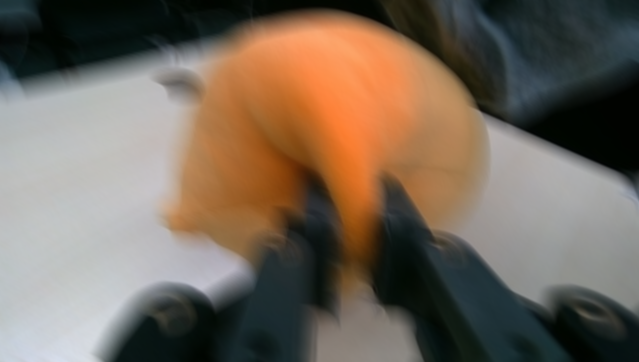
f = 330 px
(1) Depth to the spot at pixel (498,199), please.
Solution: Approximately 298 mm.
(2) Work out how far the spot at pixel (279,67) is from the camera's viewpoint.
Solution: Approximately 78 mm.
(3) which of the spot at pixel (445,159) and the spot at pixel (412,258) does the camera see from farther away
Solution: The spot at pixel (445,159).
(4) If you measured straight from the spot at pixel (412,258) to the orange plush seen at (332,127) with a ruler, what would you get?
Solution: Approximately 36 mm.
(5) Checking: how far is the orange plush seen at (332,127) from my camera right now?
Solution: Approximately 76 mm.
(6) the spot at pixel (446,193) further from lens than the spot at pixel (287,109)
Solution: Yes.
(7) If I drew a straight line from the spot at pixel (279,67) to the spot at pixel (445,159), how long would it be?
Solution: Approximately 56 mm.
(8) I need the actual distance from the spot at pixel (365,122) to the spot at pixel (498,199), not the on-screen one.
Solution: Approximately 270 mm.
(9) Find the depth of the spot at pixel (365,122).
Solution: Approximately 78 mm.
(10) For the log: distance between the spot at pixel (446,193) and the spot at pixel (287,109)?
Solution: Approximately 64 mm.
